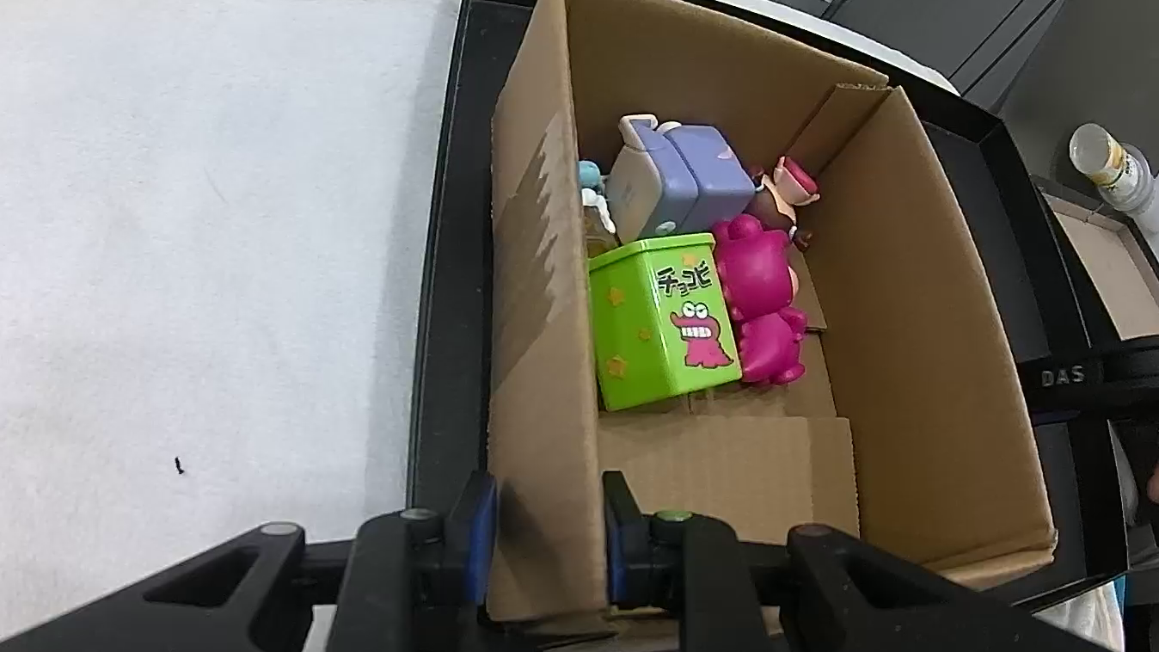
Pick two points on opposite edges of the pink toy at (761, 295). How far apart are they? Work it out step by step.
True size ≈ 6.8 cm
Edge pixels: (744, 214), (781, 383)
Size in the image = √((781 - 744)² + (383 - 214)²) = 173 px
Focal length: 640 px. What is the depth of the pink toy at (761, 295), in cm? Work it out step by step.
Distance from the camera = focal length × true size / size in the image = 640 × 6.8 / 173 = 25.2 cm
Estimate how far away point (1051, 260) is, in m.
0.354
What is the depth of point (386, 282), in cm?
23.8
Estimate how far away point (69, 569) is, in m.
0.155
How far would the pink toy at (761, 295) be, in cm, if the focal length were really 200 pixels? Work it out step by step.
Distance from the camera = focal length × true size / size in the image = 200 × 6.8 / 173 = 7.9 cm
